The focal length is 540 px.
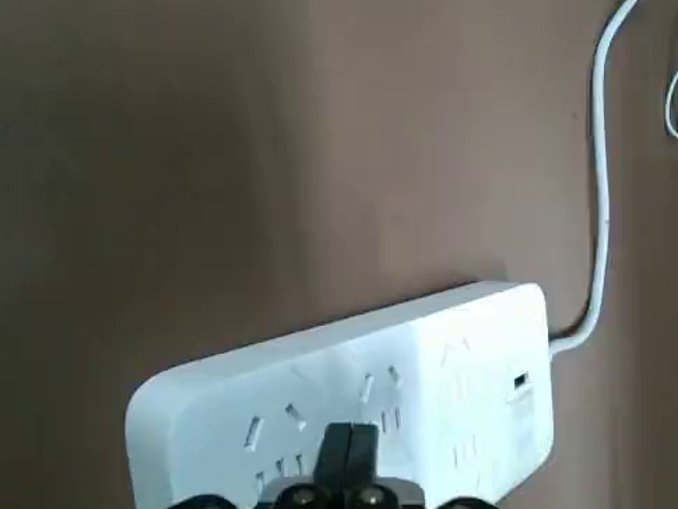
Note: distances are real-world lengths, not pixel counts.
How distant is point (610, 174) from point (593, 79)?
67mm

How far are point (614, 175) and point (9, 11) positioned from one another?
36.5 centimetres

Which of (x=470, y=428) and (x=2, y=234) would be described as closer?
(x=2, y=234)

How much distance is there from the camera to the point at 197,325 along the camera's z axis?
16.2 centimetres

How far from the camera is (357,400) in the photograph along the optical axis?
166mm

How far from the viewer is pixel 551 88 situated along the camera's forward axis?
31.3cm

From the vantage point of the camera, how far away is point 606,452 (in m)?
0.361

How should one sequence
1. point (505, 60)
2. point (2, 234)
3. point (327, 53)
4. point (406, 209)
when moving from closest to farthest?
point (2, 234) < point (327, 53) < point (406, 209) < point (505, 60)

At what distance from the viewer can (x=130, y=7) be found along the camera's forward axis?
5.99 inches

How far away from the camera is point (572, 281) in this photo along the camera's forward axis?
1.077 feet

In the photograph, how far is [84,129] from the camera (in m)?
0.143

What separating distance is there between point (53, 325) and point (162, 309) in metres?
0.027

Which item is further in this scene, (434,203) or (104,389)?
(434,203)

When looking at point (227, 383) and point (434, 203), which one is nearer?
point (227, 383)

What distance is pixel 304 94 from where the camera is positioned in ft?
0.626

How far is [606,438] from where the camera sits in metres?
0.361

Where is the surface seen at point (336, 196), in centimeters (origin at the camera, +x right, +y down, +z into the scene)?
(-0.1, -2.1, 19.9)

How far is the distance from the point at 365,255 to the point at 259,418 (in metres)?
0.084

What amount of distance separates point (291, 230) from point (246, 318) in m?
0.034

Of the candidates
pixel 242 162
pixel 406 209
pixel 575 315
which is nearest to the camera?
pixel 242 162

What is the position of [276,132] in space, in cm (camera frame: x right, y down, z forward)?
(-2.0, -4.0, 18.3)

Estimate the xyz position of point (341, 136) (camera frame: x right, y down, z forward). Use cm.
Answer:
(0.1, -4.3, 20.2)
